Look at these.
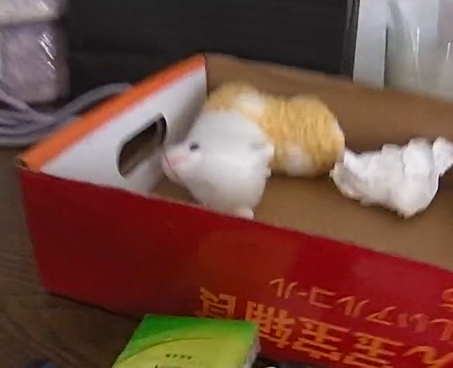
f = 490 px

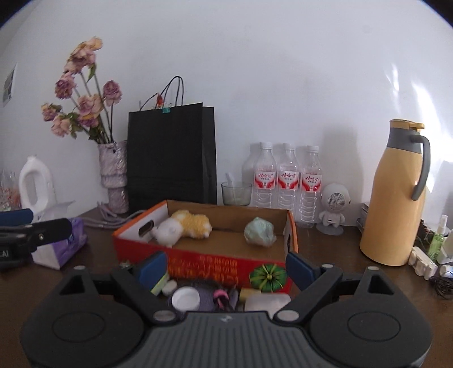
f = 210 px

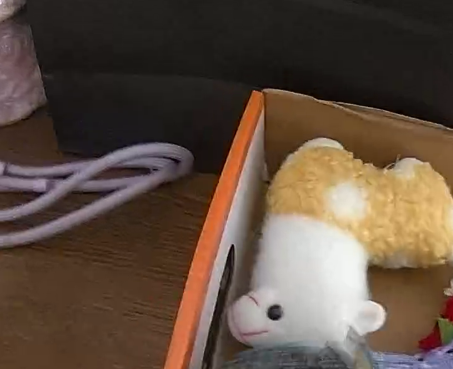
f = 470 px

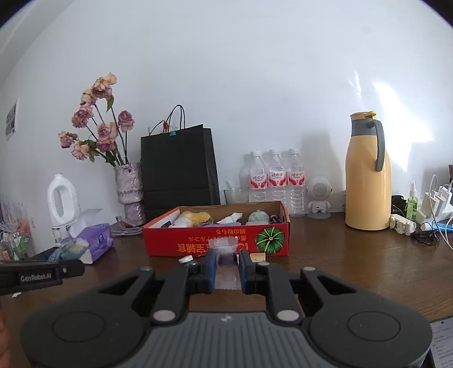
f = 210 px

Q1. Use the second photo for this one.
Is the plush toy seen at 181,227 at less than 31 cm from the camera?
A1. no

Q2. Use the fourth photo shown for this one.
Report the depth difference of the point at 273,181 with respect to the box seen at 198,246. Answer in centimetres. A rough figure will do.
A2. With the box seen at 198,246 set to zero depth, the point at 273,181 sits at 22 cm.

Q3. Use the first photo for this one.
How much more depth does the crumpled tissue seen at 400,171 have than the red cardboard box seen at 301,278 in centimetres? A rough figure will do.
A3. The camera's distance to the crumpled tissue seen at 400,171 is greater than its distance to the red cardboard box seen at 301,278 by 14 cm.

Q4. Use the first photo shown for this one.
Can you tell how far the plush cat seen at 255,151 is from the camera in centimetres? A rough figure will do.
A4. The z-distance from the camera to the plush cat seen at 255,151 is 30 cm.

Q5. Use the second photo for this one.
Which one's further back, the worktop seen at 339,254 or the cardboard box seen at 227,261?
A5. Of the worktop seen at 339,254 and the cardboard box seen at 227,261, the one with the larger depth is the worktop.

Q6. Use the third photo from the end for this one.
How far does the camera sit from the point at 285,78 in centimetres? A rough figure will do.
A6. The point at 285,78 is at a depth of 50 cm.

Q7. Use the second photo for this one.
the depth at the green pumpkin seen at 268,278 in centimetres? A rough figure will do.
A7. The z-distance from the camera to the green pumpkin seen at 268,278 is 30 cm.

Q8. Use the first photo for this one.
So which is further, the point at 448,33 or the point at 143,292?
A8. Ranking the point at 448,33 and the point at 143,292 by depth, the farther comes out as the point at 448,33.

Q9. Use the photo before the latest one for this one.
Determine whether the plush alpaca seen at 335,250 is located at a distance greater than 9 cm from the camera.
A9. yes

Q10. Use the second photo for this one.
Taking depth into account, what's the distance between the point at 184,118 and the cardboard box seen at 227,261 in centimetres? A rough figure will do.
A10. As the crow flies, the point at 184,118 to the cardboard box seen at 227,261 is 37 cm.

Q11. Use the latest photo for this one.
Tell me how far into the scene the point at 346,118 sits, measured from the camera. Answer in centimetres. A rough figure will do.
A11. The range from the camera to the point at 346,118 is 61 cm.

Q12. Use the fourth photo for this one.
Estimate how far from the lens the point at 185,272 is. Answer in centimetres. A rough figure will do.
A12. The point at 185,272 has a depth from the camera of 9 cm.

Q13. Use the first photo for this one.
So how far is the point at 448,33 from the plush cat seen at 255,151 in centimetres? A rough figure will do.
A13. The point at 448,33 and the plush cat seen at 255,151 sit about 26 cm from each other.

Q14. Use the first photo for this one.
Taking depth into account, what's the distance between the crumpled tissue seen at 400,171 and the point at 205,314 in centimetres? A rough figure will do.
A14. The vector from the crumpled tissue seen at 400,171 to the point at 205,314 has a length of 18 cm.

